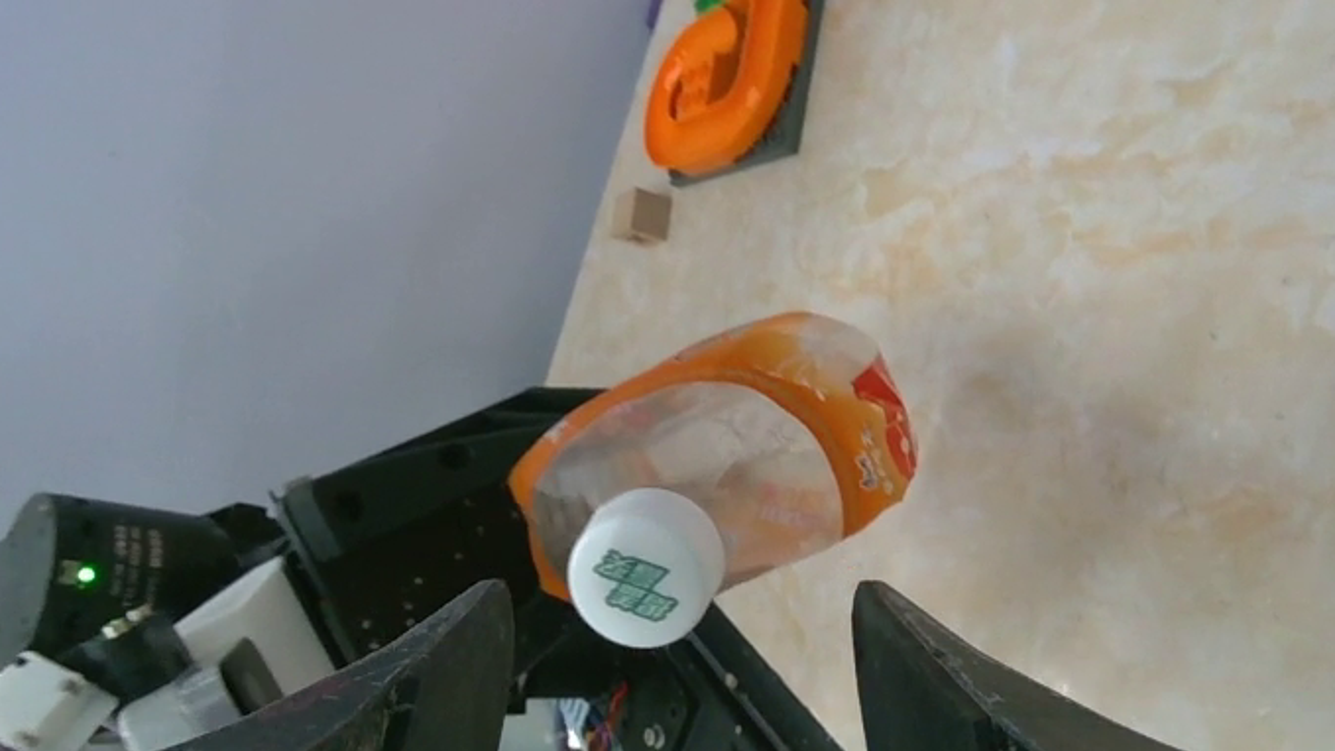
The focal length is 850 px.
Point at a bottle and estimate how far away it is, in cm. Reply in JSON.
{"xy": [732, 461], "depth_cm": 20.2}
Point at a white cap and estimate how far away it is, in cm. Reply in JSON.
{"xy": [645, 565], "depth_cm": 17.0}
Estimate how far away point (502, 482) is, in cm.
25.3
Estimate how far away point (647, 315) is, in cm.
60.2
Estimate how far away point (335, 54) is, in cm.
61.0
